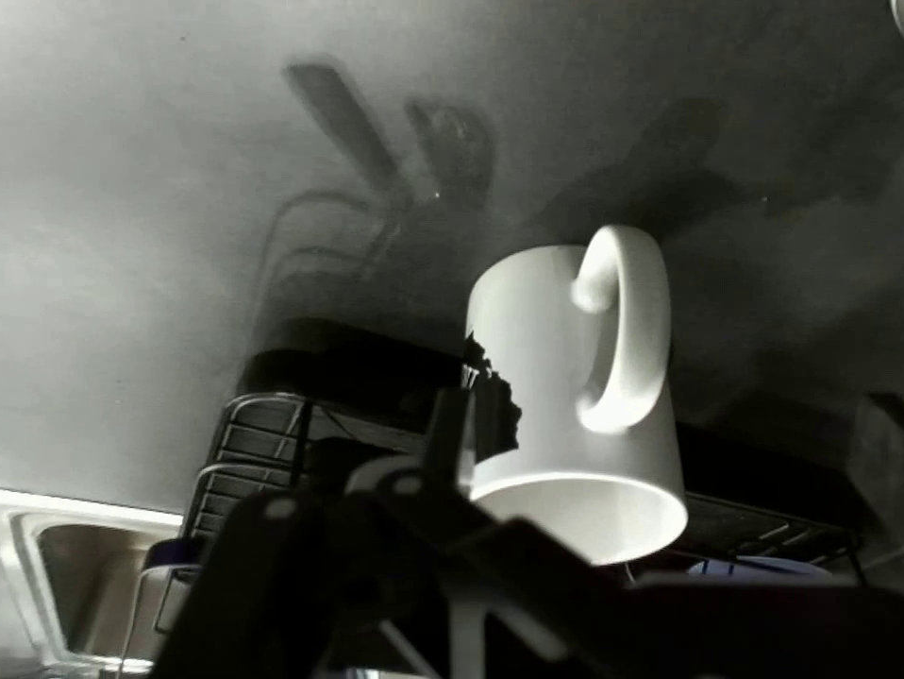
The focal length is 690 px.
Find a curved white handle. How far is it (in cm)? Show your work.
Position in the image: (624, 274)
Edge pixels: (616, 226), (628, 427)
Size in the image = sqrt((628 - 616)**2 + (427 - 226)**2) = 201 px
True size ~ 6.9 cm
Depth = focal length * true size / size in the image = 690 * 6.9 / 201 = 23.7 cm
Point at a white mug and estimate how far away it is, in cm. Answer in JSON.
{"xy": [569, 314], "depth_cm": 26.5}
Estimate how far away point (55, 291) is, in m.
0.311
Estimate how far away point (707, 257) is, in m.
0.300
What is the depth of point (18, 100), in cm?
23.4
